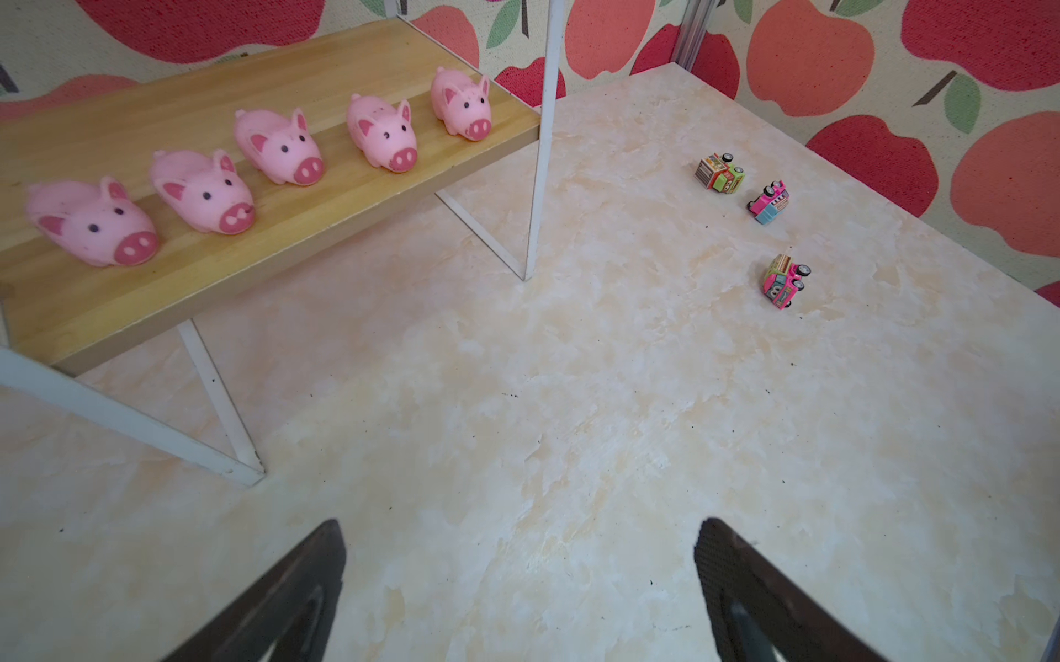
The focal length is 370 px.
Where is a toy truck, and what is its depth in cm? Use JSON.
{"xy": [785, 274], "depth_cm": 39.1}
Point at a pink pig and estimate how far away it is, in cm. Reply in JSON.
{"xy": [274, 139], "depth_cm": 19.1}
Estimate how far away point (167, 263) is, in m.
0.178
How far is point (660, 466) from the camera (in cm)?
30.5
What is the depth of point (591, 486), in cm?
29.3
